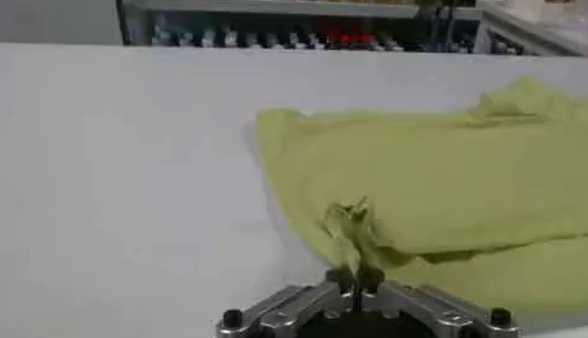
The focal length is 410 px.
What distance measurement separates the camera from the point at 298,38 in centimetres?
142.0

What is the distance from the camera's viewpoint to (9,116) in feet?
1.356

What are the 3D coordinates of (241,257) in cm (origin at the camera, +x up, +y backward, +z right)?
(-5.8, -26.7, -3.3)

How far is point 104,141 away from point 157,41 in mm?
1087

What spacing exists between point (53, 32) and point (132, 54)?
1.416 metres

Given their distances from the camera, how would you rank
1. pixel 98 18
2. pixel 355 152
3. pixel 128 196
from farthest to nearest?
1. pixel 98 18
2. pixel 355 152
3. pixel 128 196

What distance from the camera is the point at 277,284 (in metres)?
0.248

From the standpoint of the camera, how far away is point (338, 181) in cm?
32.5

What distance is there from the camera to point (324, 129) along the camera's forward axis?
39.7cm

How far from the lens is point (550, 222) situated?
11.24 inches

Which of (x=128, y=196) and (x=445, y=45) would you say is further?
(x=445, y=45)

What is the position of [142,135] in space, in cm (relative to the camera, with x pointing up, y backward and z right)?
(3.2, -39.5, -14.1)

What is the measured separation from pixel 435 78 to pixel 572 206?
312mm

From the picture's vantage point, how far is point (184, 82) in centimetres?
50.6

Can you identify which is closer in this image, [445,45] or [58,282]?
[58,282]

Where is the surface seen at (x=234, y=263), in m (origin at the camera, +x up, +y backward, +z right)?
(-0.061, -0.262, -0.037)

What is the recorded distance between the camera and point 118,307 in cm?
23.2

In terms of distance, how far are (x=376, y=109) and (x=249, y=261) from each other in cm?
27.1

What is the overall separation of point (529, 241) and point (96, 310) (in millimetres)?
279

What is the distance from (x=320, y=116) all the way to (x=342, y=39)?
1037mm

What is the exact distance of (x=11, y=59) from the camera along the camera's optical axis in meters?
0.543

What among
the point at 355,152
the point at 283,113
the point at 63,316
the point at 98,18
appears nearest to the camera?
the point at 63,316
